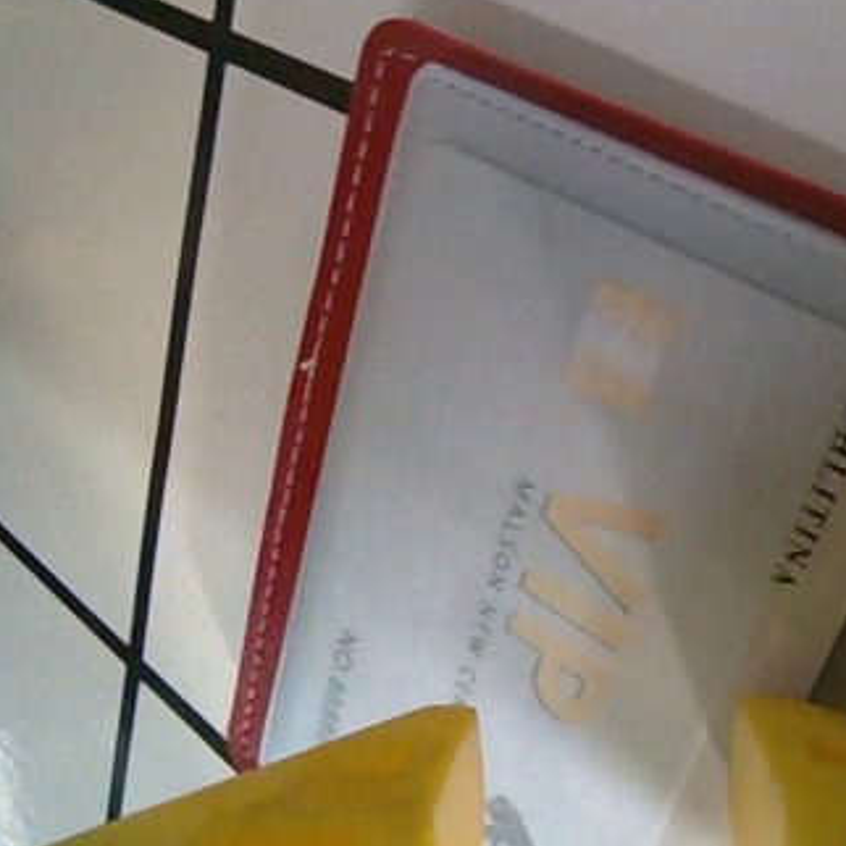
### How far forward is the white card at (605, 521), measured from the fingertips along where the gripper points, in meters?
Close to 0.011 meters.

